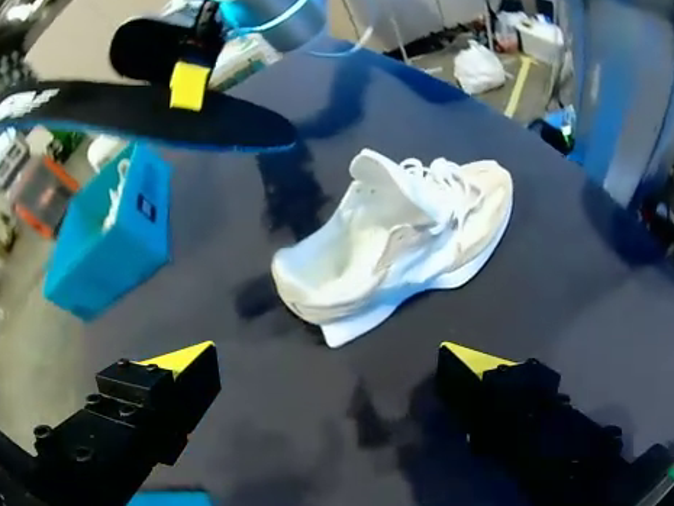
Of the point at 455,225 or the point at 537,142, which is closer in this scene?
the point at 455,225

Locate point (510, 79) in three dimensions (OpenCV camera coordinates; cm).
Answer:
(117.9, -113.4, 156.2)

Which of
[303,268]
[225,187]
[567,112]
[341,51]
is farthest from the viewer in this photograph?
[567,112]

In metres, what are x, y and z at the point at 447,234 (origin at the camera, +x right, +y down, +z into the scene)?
(0.106, -0.017, 0.282)

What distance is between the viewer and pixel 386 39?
1936mm

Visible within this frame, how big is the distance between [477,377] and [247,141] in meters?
0.179

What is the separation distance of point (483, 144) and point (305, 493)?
1.683 ft

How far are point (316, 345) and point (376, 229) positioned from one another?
147mm

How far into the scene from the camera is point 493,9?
169.8 cm

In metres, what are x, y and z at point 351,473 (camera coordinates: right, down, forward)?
(0.016, 0.222, 0.250)

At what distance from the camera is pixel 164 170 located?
2.263 ft

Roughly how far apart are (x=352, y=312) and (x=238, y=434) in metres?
0.208

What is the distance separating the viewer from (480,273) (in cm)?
31.6

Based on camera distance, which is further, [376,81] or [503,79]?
[503,79]

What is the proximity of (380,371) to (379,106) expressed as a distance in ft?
1.559

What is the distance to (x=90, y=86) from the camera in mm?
132

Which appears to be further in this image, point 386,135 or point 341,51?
point 341,51

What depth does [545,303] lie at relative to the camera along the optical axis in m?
0.269

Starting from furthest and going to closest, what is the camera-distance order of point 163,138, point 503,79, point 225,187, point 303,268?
1. point 503,79
2. point 225,187
3. point 303,268
4. point 163,138

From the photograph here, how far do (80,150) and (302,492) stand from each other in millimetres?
6614

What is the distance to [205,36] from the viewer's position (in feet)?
0.659

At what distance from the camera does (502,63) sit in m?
1.667

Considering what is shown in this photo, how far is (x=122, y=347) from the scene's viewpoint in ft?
1.469
